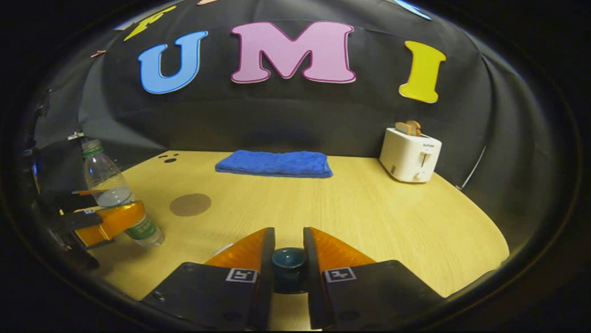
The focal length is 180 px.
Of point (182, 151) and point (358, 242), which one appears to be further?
point (182, 151)

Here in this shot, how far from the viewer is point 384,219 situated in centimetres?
31.7

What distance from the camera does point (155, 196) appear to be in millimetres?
364

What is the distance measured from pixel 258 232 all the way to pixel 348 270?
8.3 centimetres

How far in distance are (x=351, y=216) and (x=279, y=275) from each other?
275 mm

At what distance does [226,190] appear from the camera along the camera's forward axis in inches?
16.75

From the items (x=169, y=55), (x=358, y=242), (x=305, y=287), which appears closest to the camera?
(x=305, y=287)

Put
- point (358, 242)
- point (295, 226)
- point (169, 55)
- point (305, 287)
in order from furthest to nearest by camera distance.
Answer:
1. point (169, 55)
2. point (295, 226)
3. point (358, 242)
4. point (305, 287)

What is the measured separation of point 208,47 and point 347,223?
2.401 feet

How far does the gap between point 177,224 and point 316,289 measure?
33.3 cm

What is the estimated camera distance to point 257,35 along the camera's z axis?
431 mm

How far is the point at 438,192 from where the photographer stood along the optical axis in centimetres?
40.5

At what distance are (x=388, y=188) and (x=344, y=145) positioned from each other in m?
0.27

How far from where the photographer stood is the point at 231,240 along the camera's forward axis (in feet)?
0.87

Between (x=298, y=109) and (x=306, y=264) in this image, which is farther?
(x=298, y=109)

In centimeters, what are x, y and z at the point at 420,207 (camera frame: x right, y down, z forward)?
(30.2, 11.1, 34.5)

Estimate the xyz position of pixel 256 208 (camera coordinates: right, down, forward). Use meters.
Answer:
(-0.081, 0.102, 0.360)

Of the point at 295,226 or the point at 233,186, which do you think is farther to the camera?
the point at 233,186

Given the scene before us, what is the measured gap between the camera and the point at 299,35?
0.43m

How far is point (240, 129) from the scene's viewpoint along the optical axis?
626 mm

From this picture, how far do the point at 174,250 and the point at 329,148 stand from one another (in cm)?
60.6

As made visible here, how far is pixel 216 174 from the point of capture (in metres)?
0.51

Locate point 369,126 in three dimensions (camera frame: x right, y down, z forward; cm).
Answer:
(27.2, -16.6, 60.1)
